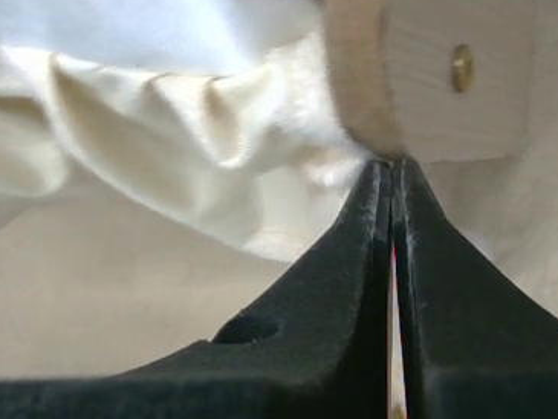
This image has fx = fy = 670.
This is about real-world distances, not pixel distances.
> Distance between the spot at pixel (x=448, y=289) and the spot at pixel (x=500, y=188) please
0.191m.
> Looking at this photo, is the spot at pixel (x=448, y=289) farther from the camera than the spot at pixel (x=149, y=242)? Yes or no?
No.
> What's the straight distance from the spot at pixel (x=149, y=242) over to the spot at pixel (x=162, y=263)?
0.014m.
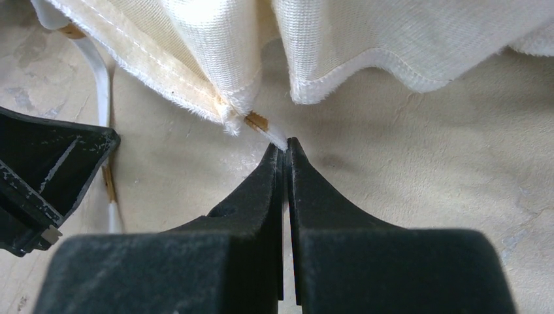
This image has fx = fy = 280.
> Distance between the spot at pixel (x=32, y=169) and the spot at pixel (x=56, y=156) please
0.017m.
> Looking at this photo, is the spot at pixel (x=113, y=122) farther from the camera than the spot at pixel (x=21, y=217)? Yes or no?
Yes.
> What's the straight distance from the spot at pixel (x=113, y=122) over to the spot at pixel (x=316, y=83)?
0.210m.
